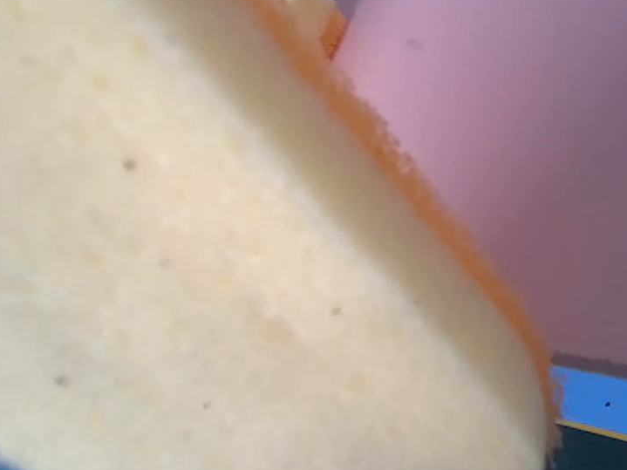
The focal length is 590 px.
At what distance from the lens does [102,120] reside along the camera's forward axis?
0.065 meters

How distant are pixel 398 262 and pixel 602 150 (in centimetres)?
6.3

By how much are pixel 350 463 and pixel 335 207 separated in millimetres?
43

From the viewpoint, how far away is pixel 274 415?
0.089 m

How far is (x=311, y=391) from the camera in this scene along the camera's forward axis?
8.5 centimetres

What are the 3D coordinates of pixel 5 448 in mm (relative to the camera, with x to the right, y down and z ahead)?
(-39, 26, 103)

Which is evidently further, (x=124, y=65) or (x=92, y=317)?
(x=92, y=317)

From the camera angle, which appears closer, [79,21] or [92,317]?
[79,21]

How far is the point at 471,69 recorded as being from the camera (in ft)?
0.476

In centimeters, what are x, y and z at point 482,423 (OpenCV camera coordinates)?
(2.3, 2.4, 8.0)

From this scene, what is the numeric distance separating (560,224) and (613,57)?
0.037 m

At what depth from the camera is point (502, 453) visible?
8.1 centimetres

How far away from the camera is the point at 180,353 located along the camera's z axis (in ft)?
0.278

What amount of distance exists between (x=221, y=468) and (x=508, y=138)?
81 millimetres

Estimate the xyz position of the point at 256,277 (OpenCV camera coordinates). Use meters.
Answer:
(-0.005, 0.004, 0.074)

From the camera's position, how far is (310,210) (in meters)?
0.067

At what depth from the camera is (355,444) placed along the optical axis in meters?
0.089

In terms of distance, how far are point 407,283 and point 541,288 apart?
0.050 metres

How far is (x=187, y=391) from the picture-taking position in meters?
0.089
